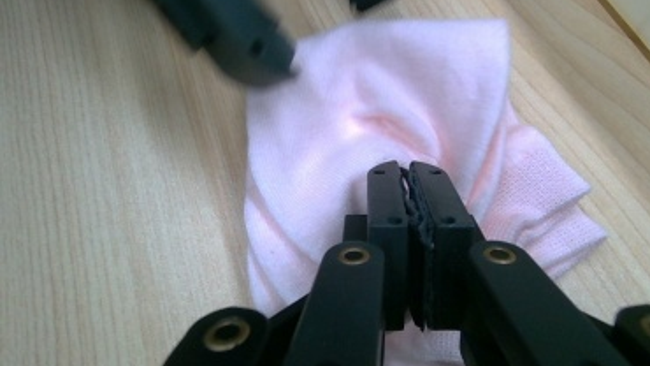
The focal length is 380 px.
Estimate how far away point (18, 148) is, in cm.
12.4
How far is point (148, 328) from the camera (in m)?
0.103
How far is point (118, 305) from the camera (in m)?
0.105
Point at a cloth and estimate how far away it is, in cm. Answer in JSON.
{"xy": [378, 106], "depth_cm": 10.7}
